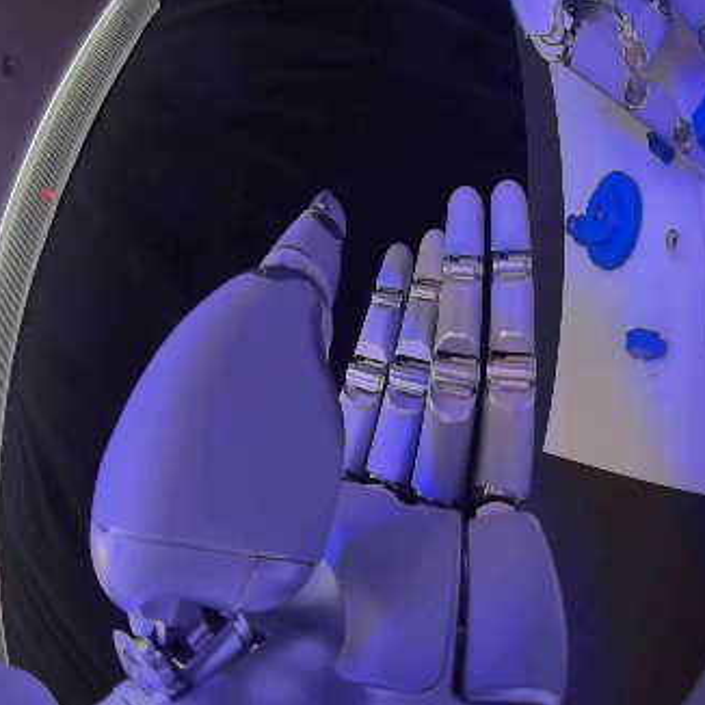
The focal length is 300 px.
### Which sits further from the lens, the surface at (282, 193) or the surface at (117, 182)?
The surface at (117, 182)

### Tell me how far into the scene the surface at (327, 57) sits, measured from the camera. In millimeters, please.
687 mm

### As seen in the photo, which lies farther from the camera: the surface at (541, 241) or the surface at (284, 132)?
The surface at (284, 132)

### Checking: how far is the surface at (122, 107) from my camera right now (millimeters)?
824 mm

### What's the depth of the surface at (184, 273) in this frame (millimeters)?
692 mm

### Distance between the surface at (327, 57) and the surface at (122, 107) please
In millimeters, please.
953 mm

